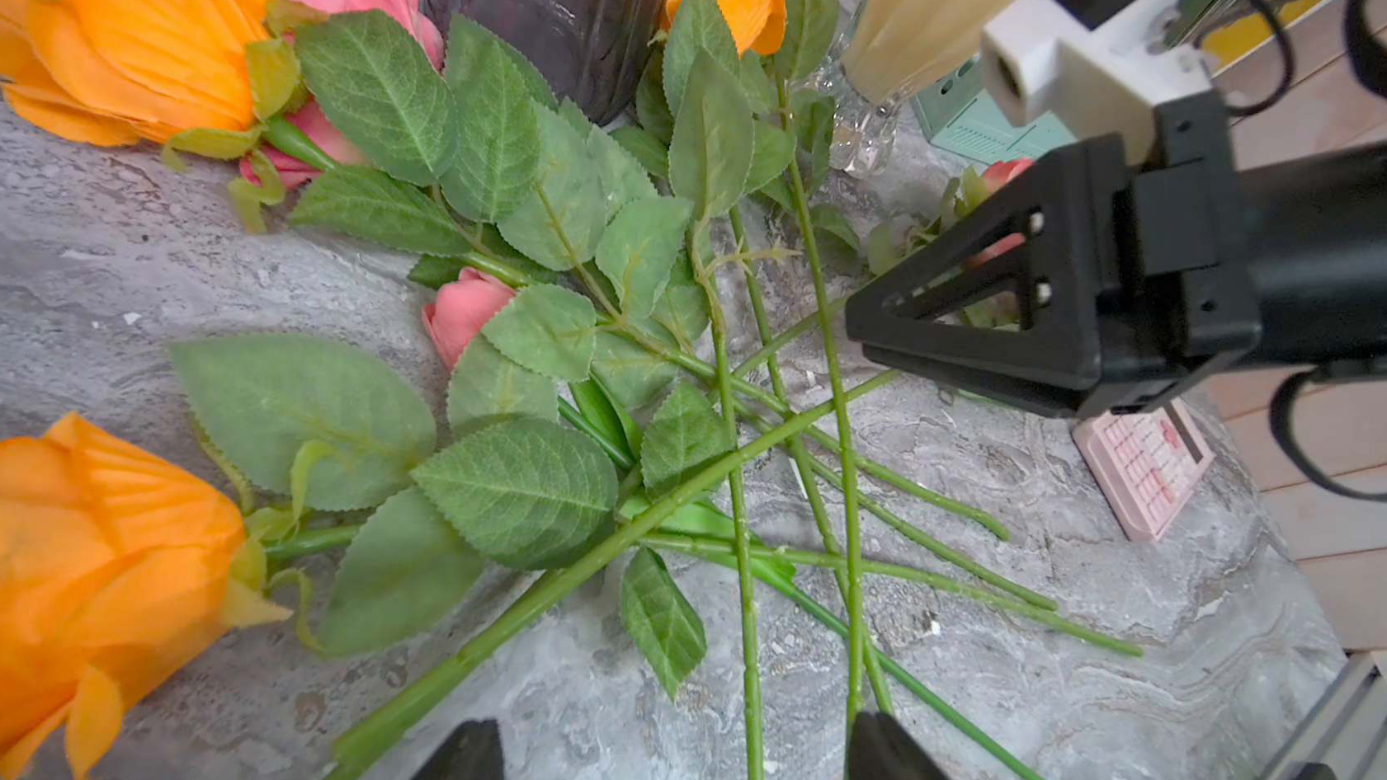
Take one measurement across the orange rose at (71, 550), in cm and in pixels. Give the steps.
Actual size ≈ 6.0 cm
Edge pixels: (52, 426), (103, 753)
Size in the image = √((103 − 52)² + (753 − 426)²) = 331 px
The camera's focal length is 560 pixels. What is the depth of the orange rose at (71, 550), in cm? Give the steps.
Distance = focal length × actual size ÷ size in the image = 560 × 6.0 ÷ 331 = 10.2 cm
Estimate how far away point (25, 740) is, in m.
0.097
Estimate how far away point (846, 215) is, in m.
0.337
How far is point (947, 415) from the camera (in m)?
0.315
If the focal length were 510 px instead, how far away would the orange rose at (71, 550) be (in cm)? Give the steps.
Distance = focal length × actual size ÷ size in the image = 510 × 6.0 ÷ 331 = 9.2 cm
